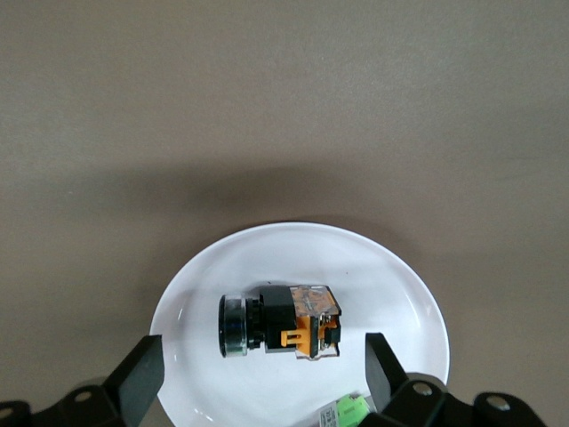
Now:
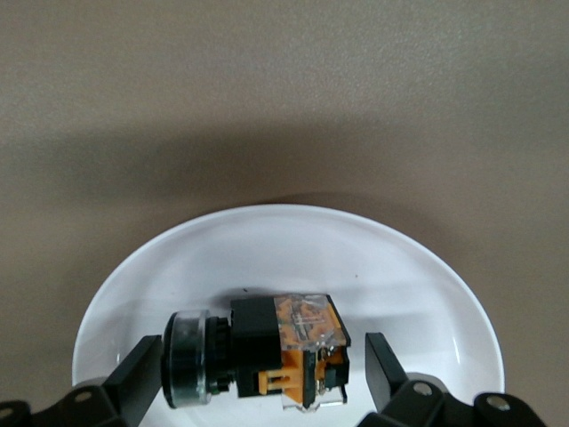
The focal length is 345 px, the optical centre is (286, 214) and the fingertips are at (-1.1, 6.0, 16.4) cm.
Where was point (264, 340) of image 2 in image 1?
[285, 310]
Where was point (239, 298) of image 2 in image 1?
[265, 287]
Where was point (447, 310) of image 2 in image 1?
[410, 297]
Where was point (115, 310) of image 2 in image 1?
[179, 296]
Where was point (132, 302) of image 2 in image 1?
[191, 290]
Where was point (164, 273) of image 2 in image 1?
[213, 271]
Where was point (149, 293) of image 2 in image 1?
[202, 284]
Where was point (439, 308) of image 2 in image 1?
[405, 297]
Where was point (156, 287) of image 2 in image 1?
[207, 281]
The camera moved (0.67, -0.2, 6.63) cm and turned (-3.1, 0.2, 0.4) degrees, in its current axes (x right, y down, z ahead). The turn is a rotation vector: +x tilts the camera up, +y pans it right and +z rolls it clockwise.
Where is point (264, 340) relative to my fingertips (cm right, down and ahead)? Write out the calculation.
In image 1: (285, 310)
Lens distortion: small
Corrected for the turn = (285, 310) rotated by (3.1, -0.2, -0.4) degrees = (284, 290)
Disparity in y = 290 - 340 = -50 px
Pixels from centre = 290 - 214 = 76 px
Depth = (focal length × move down - pixels from centre × move ahead) / disparity = (345 × (-0.2) - 76 × 6.63) / (-50) = (-69 - 503.88) / (-50) = -572.88 / (-50) = 11.5 cm
Right of the camera = (x - centre x) × depth / focal length = (264 - 286) × 11.5 / 345 = -0.7 cm
Down from the camera = (y - centre y) × depth / focal length = (340 - 214) × 11.5 / 345 = 4.2 cm
From the fingertips = (right, down, depth) - fingertips = (-0.7, 4.2, 11.5) - (-1.1, 6.0, 16.4) = (0.4, -1.8, -4.9) cm
Would the fingertips close on that exact spot? no
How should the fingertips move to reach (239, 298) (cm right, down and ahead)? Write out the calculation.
In image 1: (265, 287)
Lens distortion: small
Corrected for the turn = (265, 287) rotated by (3.1, -0.2, -0.4) degrees = (264, 268)
Disparity in y = 268 - 298 = -30 px
Pixels from centre = 268 - 214 = 54 px
Depth = (focal length × move down - pixels from centre × move ahead) / disparity = (345 × (-0.2) - 54 × 6.63) / (-30) = (-69 - 358.02) / (-30) = -427.02 / (-30) = 14.2 cm
Right of the camera = (x - centre x) × depth / focal length = (239 - 286) × 14.2 / 345 = -1.9 cm
Down from the camera = (y - centre y) × depth / focal length = (298 - 214) × 14.2 / 345 = 3.5 cm
From the fingertips = (right, down, depth) - fingertips = (-1.9, 3.5, 14.2) - (-1.1, 6.0, 16.4) = (-0.8, -2.5, -2.2) cm
Would the fingertips close on that exact spot? no
